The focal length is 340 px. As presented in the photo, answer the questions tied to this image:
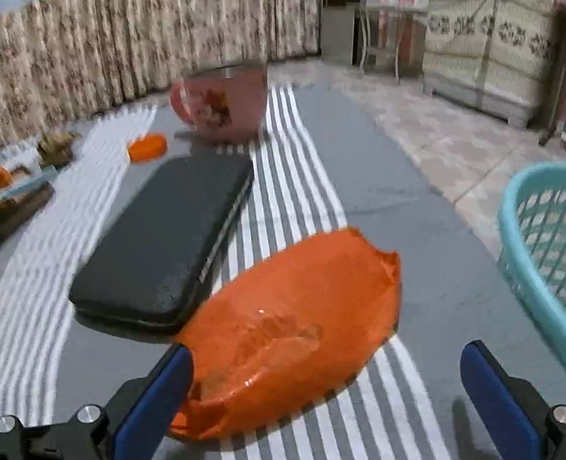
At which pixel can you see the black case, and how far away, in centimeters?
(169, 242), 18.2 centimeters

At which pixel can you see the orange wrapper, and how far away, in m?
(290, 331), 0.128 m

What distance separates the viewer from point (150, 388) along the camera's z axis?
0.263ft

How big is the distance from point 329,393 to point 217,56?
2695 millimetres

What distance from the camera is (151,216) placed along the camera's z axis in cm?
20.3

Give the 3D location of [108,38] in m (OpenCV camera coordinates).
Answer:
(-1.175, -1.240, 1.748)

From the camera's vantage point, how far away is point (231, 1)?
213.5cm

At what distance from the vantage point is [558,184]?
0.742ft

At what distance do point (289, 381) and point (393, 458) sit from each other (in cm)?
4.9

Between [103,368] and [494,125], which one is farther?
[494,125]

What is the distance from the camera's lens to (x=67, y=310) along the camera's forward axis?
0.168 m

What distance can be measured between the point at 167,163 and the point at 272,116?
14.2 centimetres

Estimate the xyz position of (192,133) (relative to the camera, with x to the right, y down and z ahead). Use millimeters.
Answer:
(-95, -99, 336)

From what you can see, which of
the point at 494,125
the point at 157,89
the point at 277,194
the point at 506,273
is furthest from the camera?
the point at 157,89

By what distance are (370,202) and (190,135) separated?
0.207m

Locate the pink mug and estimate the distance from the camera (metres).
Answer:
[224,103], 0.272 metres

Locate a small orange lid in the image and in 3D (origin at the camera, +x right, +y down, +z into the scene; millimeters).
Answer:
(147, 147), at (-131, -78, 300)

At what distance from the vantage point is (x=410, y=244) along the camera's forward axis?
0.190m

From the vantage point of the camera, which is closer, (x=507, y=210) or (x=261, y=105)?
(x=507, y=210)

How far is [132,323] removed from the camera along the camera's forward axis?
152 millimetres

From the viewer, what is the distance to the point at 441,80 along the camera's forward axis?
178.8 cm
